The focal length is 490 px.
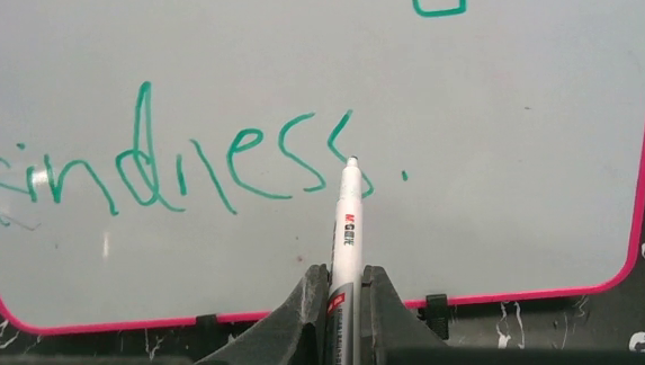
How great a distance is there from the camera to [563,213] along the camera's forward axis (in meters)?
0.276

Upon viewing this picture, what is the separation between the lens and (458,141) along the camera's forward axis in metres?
0.258

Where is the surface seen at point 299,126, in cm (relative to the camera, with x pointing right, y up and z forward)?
(-1.1, 2.9, 26.1)

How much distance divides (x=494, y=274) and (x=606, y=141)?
106 millimetres

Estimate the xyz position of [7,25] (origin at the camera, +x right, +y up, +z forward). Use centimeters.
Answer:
(-15.6, 7.8, 26.6)

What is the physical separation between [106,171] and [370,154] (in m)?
0.152

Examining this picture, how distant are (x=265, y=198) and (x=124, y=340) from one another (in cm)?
16.9

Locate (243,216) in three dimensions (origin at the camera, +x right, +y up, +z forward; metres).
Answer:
(-0.045, -0.020, 0.291)

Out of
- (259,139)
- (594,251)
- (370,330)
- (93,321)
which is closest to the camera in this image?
(370,330)

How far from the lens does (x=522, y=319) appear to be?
322 millimetres

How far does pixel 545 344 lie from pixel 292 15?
26.2 cm

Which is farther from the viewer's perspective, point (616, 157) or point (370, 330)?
point (616, 157)

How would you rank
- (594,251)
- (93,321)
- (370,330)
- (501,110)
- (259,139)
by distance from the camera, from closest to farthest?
1. (370,330)
2. (501,110)
3. (259,139)
4. (594,251)
5. (93,321)

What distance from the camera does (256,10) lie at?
23.8cm

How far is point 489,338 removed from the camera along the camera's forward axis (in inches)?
12.58

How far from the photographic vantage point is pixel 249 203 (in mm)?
286

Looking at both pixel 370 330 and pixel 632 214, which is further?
pixel 632 214

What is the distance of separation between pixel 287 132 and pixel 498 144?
4.44 inches

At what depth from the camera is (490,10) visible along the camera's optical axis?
0.224 m

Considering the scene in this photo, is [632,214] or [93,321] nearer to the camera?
[632,214]

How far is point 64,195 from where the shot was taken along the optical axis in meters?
0.304

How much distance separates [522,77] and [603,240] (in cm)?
12.4

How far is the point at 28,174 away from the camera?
11.89 inches
